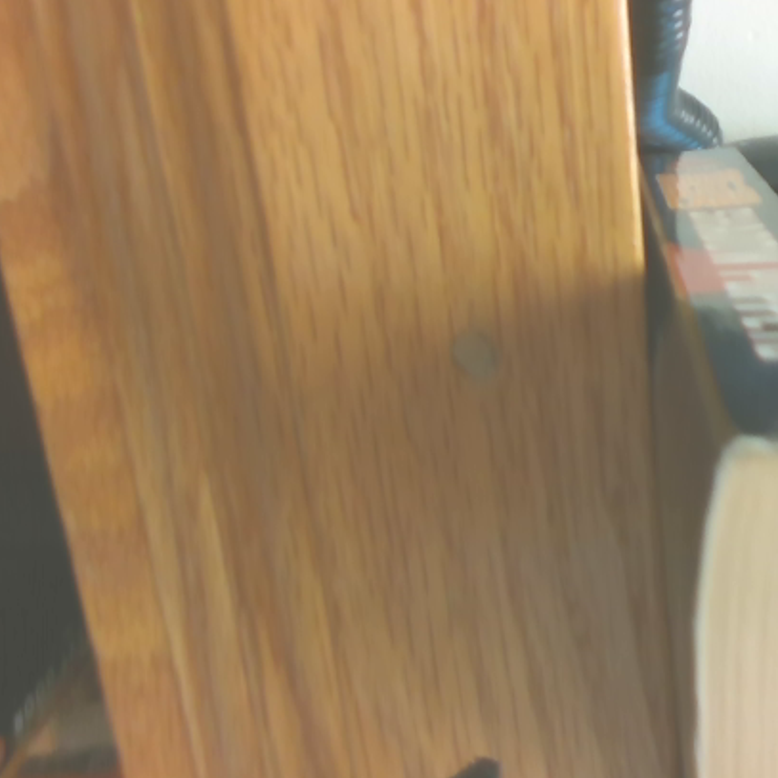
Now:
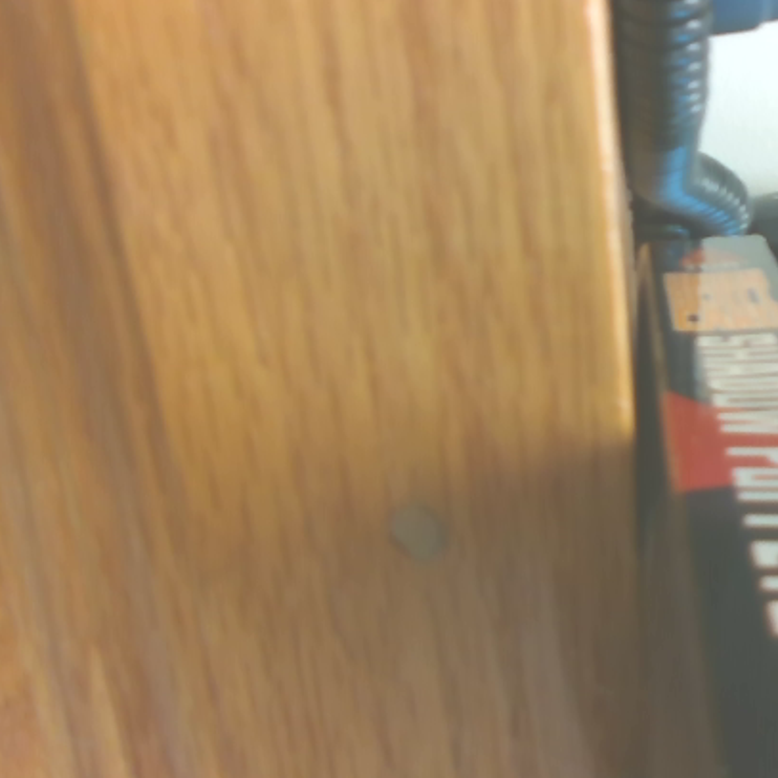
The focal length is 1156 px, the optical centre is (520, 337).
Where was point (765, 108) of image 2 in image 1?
[731, 62]
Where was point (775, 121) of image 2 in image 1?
[740, 74]
